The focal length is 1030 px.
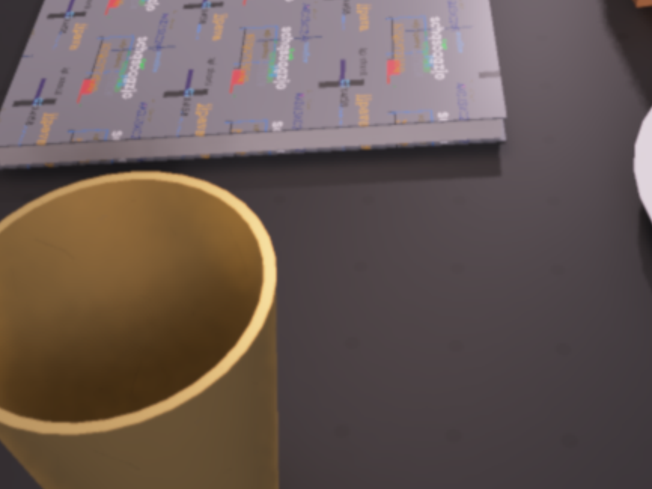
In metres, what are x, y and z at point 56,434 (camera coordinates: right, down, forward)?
(-0.063, 0.045, 0.243)

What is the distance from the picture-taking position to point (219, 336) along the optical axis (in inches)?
13.23

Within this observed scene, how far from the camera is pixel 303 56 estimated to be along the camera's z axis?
499mm

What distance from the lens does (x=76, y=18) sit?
0.542 metres

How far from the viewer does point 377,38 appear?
19.82 inches

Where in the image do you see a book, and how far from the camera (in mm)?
[258, 54], 504 mm

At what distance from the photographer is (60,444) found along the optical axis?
0.248 m

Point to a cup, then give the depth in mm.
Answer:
[125,340], 341 mm

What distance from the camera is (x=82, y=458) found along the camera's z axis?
0.253 meters

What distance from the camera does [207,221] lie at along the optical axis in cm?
30.4

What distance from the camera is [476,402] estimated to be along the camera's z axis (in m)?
0.370
